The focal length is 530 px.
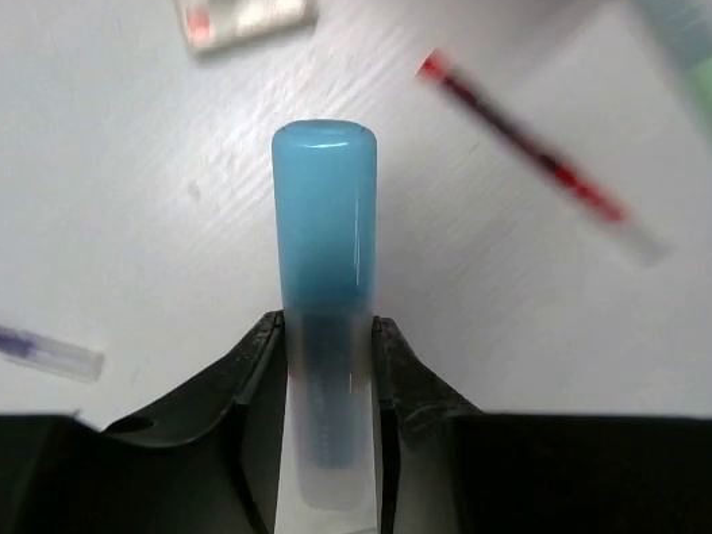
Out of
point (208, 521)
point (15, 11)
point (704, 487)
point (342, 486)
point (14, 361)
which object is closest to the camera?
point (704, 487)

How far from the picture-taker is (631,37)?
0.243 metres

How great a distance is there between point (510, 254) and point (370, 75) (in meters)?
0.107

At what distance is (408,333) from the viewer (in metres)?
0.260

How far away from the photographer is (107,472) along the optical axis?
45 mm

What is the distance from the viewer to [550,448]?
32 millimetres

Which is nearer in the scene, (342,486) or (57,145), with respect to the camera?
(342,486)

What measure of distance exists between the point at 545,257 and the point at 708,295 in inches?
3.37

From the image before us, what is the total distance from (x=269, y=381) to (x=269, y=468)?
1.9cm

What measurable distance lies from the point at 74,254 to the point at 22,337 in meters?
0.048

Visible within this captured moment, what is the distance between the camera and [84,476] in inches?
1.70

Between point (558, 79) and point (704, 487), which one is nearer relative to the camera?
point (704, 487)

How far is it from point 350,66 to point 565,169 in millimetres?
111

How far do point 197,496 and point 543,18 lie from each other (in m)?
0.249

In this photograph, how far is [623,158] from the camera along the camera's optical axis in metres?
0.251

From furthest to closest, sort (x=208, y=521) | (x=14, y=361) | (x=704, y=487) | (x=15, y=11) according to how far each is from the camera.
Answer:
1. (x=14, y=361)
2. (x=15, y=11)
3. (x=208, y=521)
4. (x=704, y=487)

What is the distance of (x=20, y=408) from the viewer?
25.9cm

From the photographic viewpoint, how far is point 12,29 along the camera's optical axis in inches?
9.19

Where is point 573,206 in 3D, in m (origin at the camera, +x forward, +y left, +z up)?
(0.253, -0.104, 0.029)

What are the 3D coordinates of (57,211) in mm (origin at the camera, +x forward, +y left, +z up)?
(246, 140, 26)

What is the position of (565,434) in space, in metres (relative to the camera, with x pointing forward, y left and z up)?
(0.033, -0.013, -0.010)

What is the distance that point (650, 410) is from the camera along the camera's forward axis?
0.270 m
